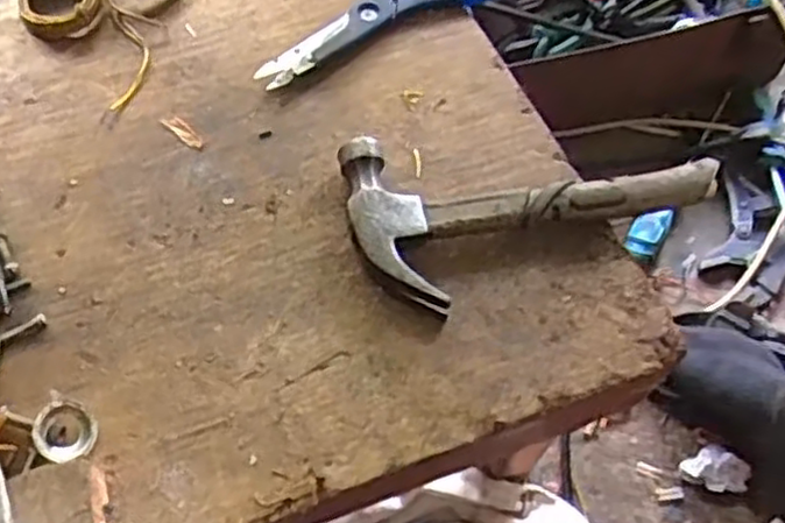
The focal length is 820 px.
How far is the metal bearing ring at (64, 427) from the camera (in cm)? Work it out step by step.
Opposite edges: (30, 430), (98, 430)
True span: about 3.3 cm
Span in pixels = 98 - 30 = 68 px
Depth = focal length * true span / span in pixels = 820 * 3.3 / 68 = 39.8 cm
